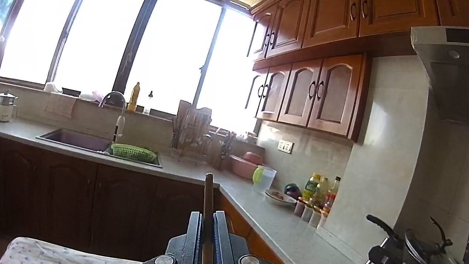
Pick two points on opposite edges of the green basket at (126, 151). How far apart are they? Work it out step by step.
Physical size: about 29.7 cm
Edge pixels: (110, 148), (157, 158)
Size in the image = sqrt((157 - 110)^2 + (158 - 148)^2) = 48 px
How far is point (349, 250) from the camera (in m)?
0.735
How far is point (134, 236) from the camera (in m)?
1.294
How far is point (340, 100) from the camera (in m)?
0.919
